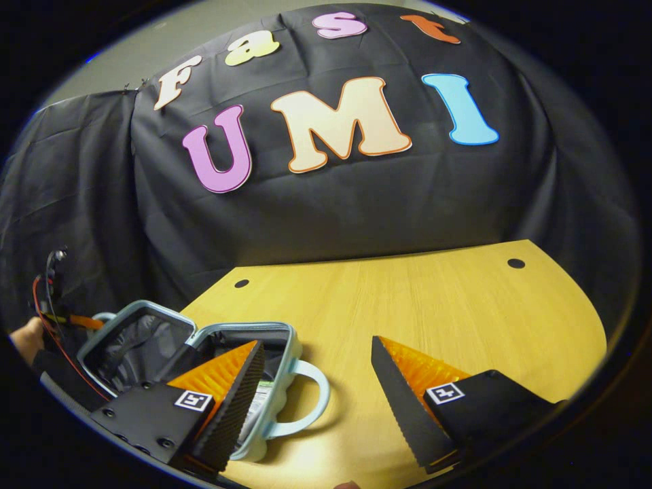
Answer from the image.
Input: quick check: pixel <312, 217> or pixel <420, 329> closer to cam?
Options: pixel <312, 217> | pixel <420, 329>
Output: pixel <420, 329>
Input: Based on this photo, what's the distance between pixel <179, 173> and pixel <327, 182>?
Options: 810 millimeters | 1162 millimeters | 394 millimeters | 565 millimeters
Output: 565 millimeters
Input: Pixel <327, 182> — depth?
Options: 4147 millimeters | 1158 millimeters | 2191 millimeters | 612 millimeters
Output: 612 millimeters
Input: Q: distance between pixel <420, 329> and pixel <312, 217>?
Options: 463 millimeters | 755 millimeters
Output: 463 millimeters
Input: what is distance between pixel <286, 305> and pixel <299, 326>
Options: 92 millimeters | 65 millimeters | 132 millimeters | 188 millimeters
Output: 92 millimeters
